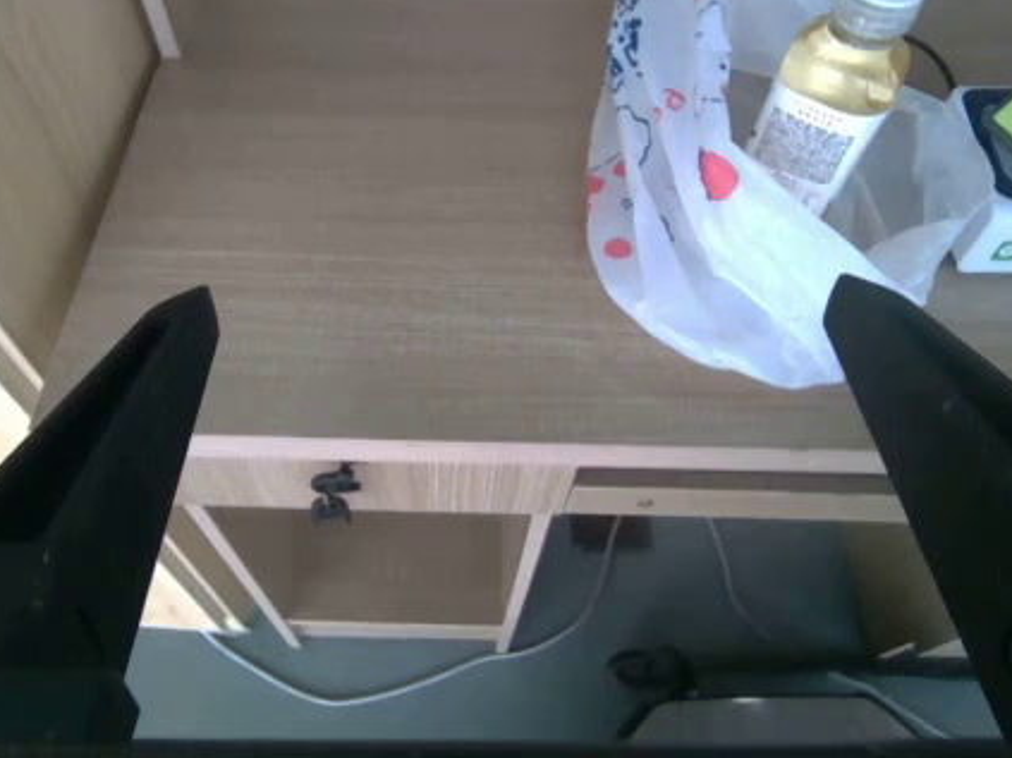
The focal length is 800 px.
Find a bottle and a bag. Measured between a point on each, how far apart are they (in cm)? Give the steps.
Bottle: pixel (840, 77), depth ≈ 40.9 cm
Bag: pixel (718, 259), depth ≈ 43.7 cm
Gap across the image ≈ 10.8 cm
Depth gap = 43.7 - 40.9 = 2.8 cm
Distance = sqrt(gap across the image^2 + depth gap^2) = sqrt(10.8^2 + 2.8^2) = 11.2 cm
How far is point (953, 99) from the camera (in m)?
0.516
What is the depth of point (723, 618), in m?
1.090
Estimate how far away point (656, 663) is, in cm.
105.7
